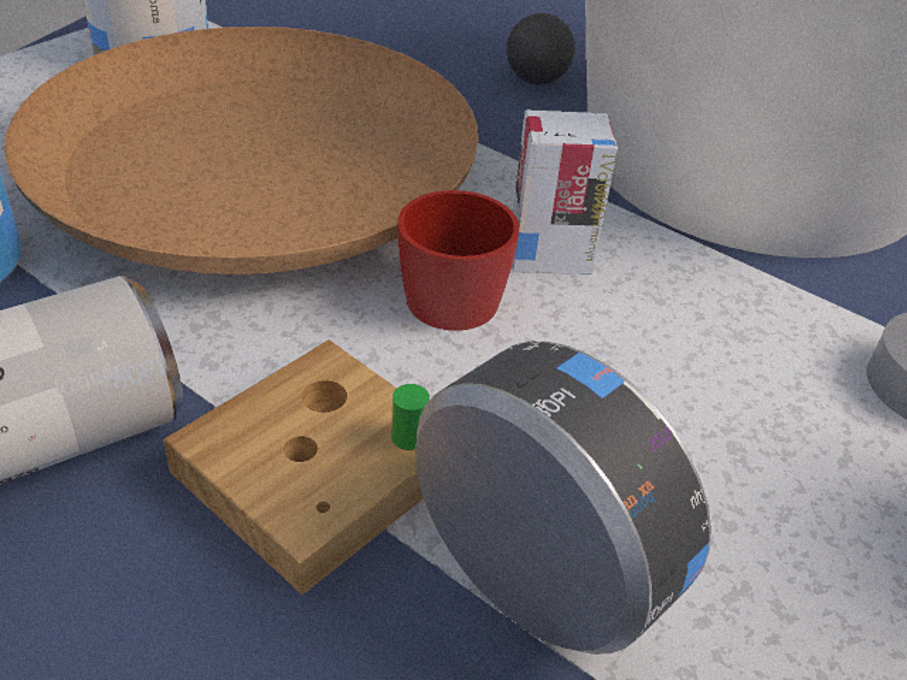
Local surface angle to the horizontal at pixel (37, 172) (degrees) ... 39
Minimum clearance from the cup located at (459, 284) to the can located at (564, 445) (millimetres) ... 75
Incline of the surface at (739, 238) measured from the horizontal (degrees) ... 79
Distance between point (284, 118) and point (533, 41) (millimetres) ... 148
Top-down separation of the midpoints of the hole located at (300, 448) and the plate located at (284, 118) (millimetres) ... 199
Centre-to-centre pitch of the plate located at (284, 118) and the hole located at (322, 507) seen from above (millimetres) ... 224
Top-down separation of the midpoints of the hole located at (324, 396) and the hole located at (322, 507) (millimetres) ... 48
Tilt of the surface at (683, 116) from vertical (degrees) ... 10
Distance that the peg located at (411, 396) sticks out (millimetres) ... 19
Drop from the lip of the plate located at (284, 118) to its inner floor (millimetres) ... 22
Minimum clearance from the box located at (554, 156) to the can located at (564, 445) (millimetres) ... 121
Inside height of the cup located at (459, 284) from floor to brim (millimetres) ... 33
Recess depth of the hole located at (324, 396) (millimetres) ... 11
